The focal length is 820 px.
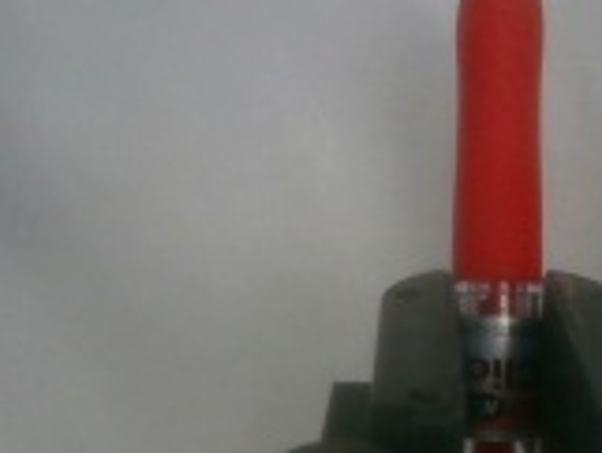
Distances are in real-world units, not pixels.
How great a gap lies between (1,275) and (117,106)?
0.119 ft

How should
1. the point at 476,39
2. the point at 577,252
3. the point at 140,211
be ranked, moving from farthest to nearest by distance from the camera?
the point at 140,211 > the point at 577,252 > the point at 476,39

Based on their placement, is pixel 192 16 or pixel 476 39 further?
pixel 192 16

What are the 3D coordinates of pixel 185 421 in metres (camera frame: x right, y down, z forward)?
(-0.019, 0.033, 0.140)

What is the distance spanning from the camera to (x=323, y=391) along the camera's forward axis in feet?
0.443

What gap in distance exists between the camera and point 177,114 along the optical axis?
15.2cm

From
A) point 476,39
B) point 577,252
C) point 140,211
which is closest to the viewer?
point 476,39

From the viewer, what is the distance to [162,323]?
14.4cm

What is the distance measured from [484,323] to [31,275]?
94mm

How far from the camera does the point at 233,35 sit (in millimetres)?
153

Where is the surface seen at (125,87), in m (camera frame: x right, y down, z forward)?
(-0.031, -0.025, 0.156)

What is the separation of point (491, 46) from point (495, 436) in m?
0.042

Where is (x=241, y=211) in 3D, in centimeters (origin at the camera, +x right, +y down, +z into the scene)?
(-1.0, -0.2, 14.5)

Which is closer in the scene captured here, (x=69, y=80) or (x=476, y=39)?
(x=476, y=39)

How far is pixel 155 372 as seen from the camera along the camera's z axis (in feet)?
0.468

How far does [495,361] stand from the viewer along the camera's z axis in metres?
0.086

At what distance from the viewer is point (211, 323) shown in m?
0.142

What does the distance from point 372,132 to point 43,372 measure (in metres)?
0.071

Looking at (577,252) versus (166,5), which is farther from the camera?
(166,5)

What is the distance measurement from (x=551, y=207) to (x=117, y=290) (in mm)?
76

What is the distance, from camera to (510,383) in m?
0.086

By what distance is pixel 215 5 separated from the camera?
6.09 inches

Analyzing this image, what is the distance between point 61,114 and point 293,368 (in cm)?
6.4
